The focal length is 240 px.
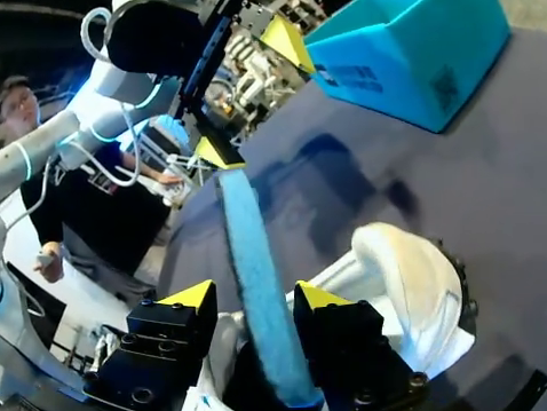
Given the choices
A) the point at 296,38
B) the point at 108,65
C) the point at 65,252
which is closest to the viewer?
the point at 296,38

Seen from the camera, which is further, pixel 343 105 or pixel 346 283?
pixel 343 105

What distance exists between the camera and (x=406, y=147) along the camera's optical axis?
0.261m

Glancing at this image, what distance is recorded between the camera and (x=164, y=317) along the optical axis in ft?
0.253

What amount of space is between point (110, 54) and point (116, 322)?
10.811ft

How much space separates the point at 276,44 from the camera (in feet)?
0.397

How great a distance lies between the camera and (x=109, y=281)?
2.399 m

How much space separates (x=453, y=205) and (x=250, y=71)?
10.589ft

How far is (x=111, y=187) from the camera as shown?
28.42 inches

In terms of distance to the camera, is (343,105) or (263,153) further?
(263,153)

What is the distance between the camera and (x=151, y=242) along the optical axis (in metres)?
0.828

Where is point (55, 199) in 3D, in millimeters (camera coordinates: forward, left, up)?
(571, 739, 9)

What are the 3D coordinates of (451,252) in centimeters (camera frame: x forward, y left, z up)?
(15.7, -14.8, -4.0)

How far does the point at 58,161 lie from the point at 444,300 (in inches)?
33.42

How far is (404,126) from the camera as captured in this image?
0.927ft

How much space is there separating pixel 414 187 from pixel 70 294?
3239 millimetres

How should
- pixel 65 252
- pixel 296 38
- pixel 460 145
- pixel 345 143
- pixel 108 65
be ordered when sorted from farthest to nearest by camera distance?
pixel 65 252, pixel 345 143, pixel 108 65, pixel 460 145, pixel 296 38

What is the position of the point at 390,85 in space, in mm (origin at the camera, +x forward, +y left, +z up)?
(244, -147, 144)

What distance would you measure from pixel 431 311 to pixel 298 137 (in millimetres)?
472

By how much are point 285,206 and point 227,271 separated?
144 mm

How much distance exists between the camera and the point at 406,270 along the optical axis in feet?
0.266

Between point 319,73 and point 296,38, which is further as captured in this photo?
point 319,73

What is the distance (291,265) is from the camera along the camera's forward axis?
0.291 m
